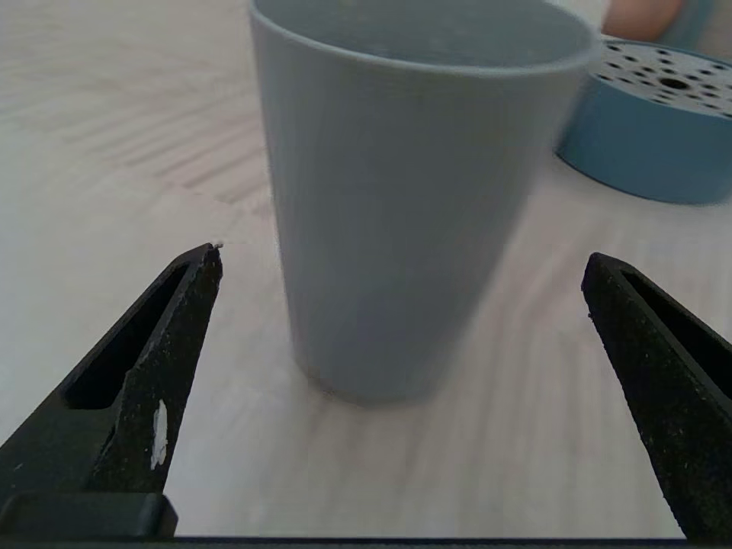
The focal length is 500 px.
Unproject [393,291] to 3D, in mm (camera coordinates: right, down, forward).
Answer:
(8, 5, 139)

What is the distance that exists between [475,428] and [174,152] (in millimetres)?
249

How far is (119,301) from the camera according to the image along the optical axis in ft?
0.689

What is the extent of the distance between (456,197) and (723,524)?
3.05 inches

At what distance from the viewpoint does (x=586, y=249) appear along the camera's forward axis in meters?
0.259

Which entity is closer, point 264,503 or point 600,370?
point 264,503

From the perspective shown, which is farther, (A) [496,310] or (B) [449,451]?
(A) [496,310]

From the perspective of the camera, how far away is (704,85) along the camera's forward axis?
30.5 centimetres

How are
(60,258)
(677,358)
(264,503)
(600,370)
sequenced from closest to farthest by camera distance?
(677,358), (264,503), (600,370), (60,258)

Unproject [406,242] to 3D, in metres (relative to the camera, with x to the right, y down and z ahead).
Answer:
(0.010, -0.008, 0.125)

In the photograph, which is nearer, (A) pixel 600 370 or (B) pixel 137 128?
(A) pixel 600 370

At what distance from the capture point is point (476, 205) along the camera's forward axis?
0.121 meters

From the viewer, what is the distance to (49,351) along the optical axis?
187 millimetres

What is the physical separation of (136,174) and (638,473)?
0.287m

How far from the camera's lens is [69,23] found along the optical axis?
1.555 ft

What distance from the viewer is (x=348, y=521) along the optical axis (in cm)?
14.7

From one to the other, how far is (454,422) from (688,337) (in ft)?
0.298

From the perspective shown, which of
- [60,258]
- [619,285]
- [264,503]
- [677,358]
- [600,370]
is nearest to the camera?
[677,358]

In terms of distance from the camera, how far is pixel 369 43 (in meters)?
0.149

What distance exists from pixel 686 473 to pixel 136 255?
8.88 inches

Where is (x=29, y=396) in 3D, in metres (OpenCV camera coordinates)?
(-0.119, 0.043, 0.172)

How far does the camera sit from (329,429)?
17.0cm

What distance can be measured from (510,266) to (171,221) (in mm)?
173
